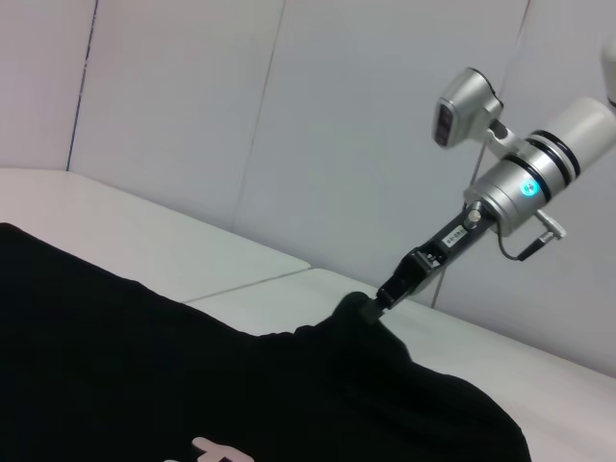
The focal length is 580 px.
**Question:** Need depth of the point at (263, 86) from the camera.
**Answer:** I'd estimate 95.1 centimeters.

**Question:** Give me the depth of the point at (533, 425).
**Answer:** Its depth is about 55.9 centimeters.

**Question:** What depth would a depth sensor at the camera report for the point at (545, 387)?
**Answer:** Around 66.9 centimeters.

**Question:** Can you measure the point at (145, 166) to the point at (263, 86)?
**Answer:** 26.9 centimeters or so.

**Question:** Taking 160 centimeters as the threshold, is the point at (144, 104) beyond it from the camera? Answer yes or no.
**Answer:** no

